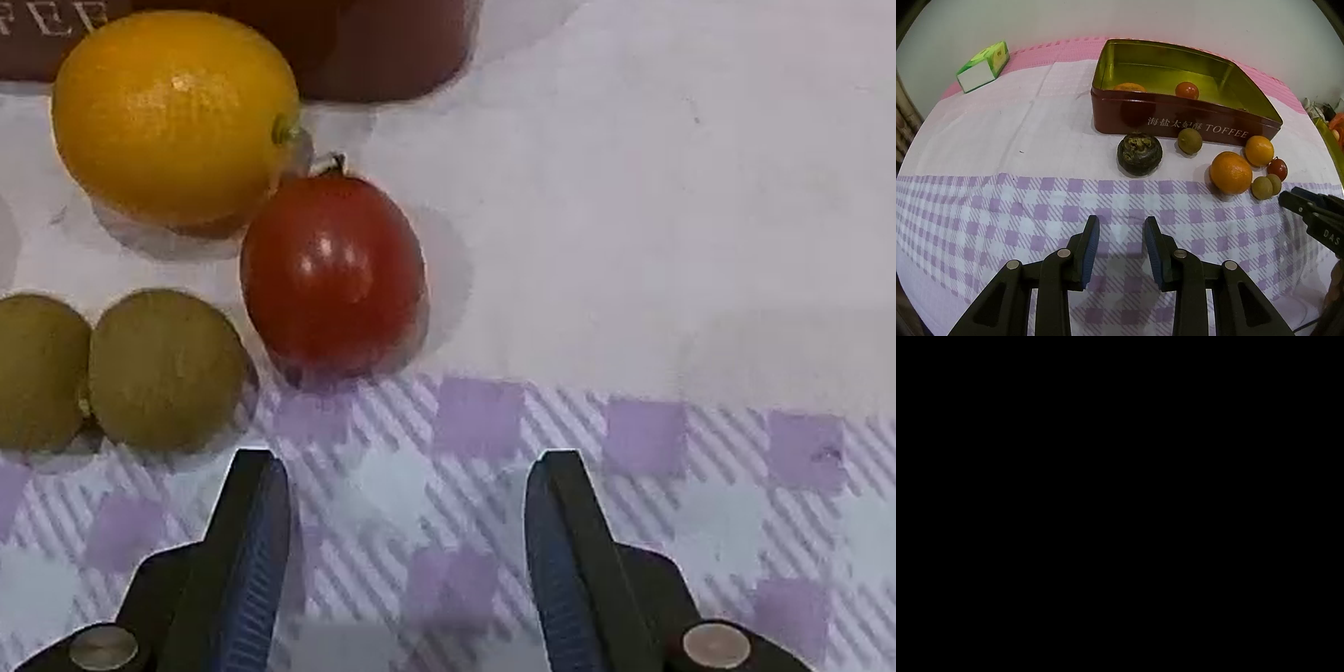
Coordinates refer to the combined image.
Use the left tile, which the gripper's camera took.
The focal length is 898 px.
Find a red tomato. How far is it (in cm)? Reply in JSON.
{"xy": [331, 270], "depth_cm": 12.3}
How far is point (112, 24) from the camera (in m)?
0.139
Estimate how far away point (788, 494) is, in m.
0.123
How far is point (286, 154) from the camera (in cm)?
14.3
